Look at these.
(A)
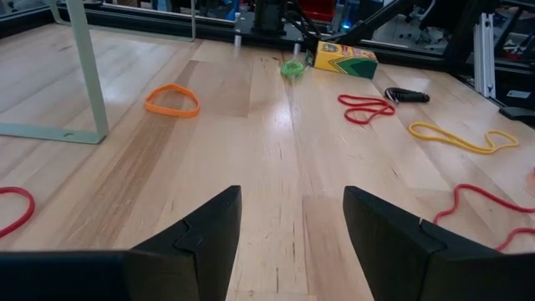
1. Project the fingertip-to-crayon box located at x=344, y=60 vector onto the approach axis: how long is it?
35.3 cm
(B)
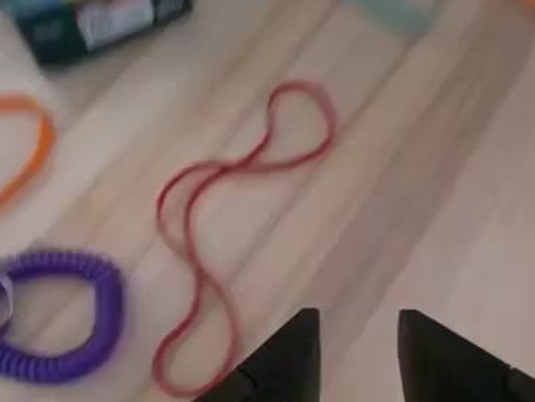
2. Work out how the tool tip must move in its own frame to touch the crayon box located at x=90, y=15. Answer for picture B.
left by 10.0 cm, then up by 8.0 cm, then forward by 10.5 cm
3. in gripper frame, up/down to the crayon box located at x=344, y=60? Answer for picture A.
up by 4.7 cm
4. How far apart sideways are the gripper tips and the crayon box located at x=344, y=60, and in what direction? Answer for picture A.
right by 10.7 cm
